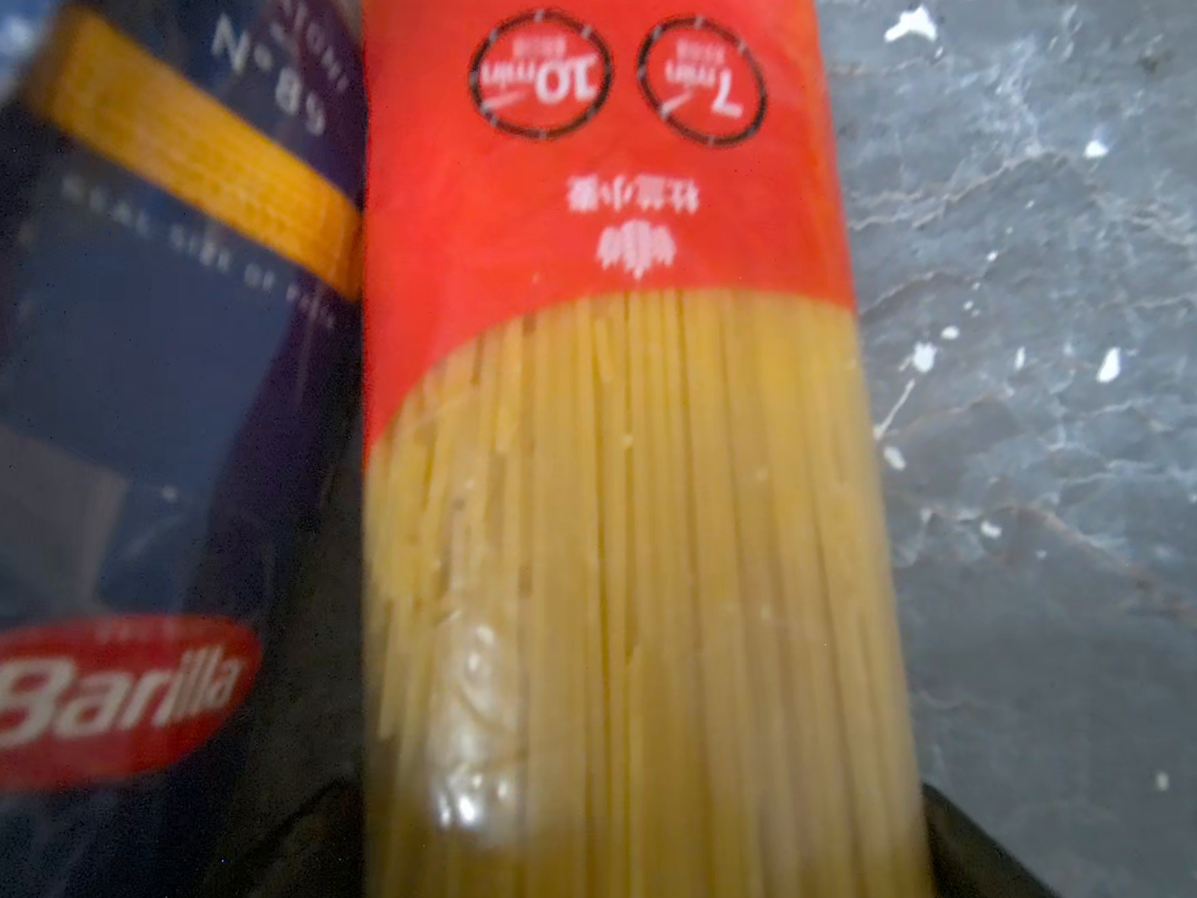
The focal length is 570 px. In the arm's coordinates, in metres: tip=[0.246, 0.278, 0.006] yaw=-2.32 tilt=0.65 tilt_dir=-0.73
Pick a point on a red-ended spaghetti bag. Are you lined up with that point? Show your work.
Red-ended spaghetti bag: pixel (626, 521)
Where the gripper would land if lowered straight down: (625, 809)
Offset right in the image: about 0.001 m
Offset up in the image: about 0.040 m
Image right, in the arm's axes = (cos(yaw), sin(yaw)) = (cos(-2.32), sin(-2.32)) = (-0.681, -0.732)
Image up, in the arm's axes = (-sin(yaw), cos(yaw)) = (0.732, -0.681)
Move = offset right * image right + offset up * image up = 0.001 * (-0.681, -0.732) + 0.040 * (0.732, -0.681) = (0.029, -0.028) m
New position = tip + move = (0.246, 0.278) + (0.029, -0.028) = (0.275, 0.250) m
Distance to move = sqrt(0.029^2 + (-0.028)^2) = 0.040 m
Lined up (within 0.02 m)? 0.040 >= 0.02, so no
